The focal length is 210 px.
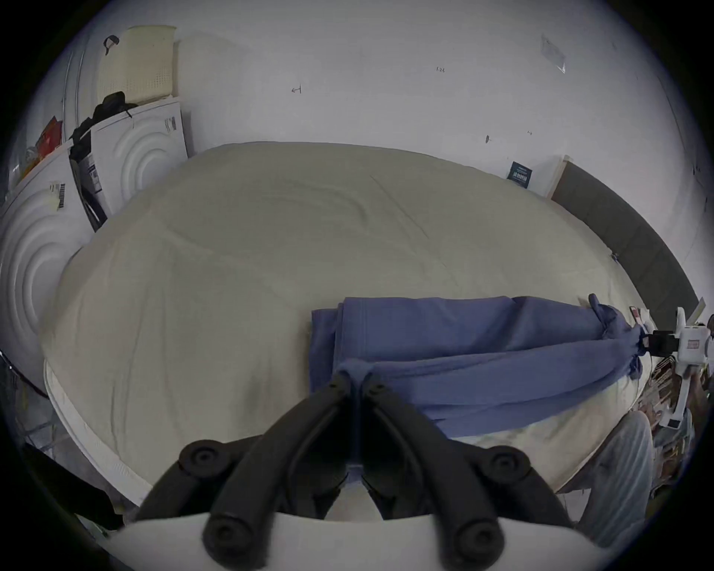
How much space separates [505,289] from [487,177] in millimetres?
829

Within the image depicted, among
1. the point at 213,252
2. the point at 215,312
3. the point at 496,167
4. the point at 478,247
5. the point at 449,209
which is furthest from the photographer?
the point at 496,167

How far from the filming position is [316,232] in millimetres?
288

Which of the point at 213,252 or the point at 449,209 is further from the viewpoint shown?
the point at 449,209

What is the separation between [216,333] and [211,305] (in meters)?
0.04

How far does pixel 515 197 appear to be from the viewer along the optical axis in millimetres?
624

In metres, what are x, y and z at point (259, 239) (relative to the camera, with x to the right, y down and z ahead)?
(-0.136, -0.065, 0.266)

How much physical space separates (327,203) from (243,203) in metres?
0.16

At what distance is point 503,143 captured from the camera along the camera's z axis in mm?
792

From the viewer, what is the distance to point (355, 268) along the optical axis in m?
0.25

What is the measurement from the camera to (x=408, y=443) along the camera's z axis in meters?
0.06

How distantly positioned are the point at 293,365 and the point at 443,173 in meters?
0.74

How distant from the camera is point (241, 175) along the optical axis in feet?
1.45

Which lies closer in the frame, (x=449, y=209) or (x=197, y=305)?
(x=197, y=305)

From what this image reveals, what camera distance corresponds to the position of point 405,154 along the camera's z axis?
2.586ft

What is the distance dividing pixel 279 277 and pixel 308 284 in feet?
0.11

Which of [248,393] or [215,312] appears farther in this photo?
[215,312]

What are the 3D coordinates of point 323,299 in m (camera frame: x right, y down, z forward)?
(-0.035, 0.014, 0.213)

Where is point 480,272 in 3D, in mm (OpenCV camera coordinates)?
(180, -20, 276)

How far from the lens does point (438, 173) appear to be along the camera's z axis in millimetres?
617

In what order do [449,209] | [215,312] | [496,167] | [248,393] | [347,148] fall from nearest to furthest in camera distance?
[248,393] → [215,312] → [449,209] → [347,148] → [496,167]

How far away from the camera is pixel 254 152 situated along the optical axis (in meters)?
0.64

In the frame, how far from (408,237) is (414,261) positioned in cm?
5.3
